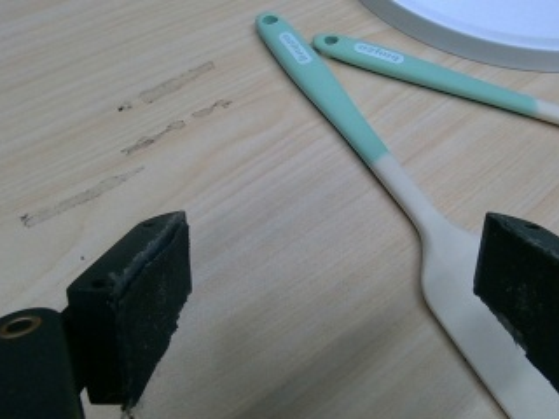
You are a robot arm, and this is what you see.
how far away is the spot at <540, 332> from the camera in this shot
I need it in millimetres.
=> Its depth is about 73 millimetres.
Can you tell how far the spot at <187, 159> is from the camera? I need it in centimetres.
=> It's 16.1 centimetres away.
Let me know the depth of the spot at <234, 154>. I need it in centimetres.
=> Approximately 16.2 centimetres.
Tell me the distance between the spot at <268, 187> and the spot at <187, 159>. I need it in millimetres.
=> Best guess: 37 millimetres.
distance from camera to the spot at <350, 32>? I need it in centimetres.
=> Approximately 19.8 centimetres.
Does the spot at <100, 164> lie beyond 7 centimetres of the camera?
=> Yes
